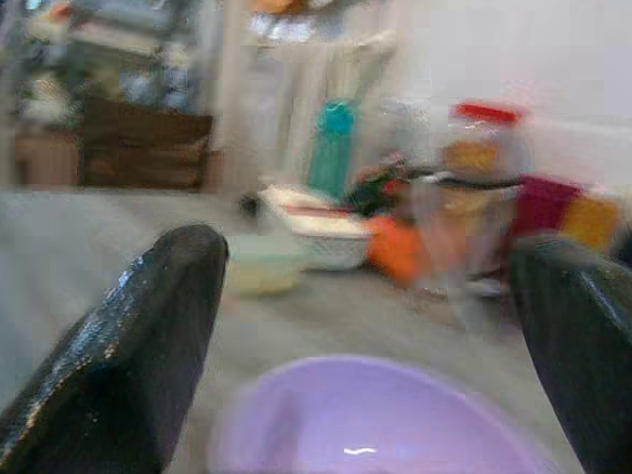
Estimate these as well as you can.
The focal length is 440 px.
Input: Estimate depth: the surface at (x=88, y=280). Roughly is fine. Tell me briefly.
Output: Approximately 42 cm.
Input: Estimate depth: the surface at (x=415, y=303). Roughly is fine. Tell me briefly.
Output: Approximately 49 cm.
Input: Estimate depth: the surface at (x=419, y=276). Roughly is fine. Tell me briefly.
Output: Approximately 48 cm.
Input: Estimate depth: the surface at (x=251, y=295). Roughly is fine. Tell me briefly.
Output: Approximately 44 cm.
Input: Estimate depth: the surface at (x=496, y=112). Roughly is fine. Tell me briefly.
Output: Approximately 65 cm.
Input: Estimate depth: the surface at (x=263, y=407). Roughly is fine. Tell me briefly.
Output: Approximately 21 cm.
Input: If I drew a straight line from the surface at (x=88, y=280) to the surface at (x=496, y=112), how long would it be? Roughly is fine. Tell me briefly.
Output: Somewhere around 58 cm.
